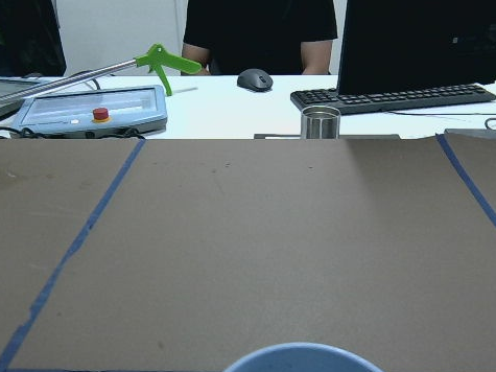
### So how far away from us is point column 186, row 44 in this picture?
63.6 in.

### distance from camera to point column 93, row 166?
23.4 in.

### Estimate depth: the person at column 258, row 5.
57.8 in.

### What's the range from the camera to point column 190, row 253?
16.9 in.

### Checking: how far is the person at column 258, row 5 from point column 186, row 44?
11.3 in.

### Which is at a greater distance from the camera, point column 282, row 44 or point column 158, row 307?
Point column 282, row 44.

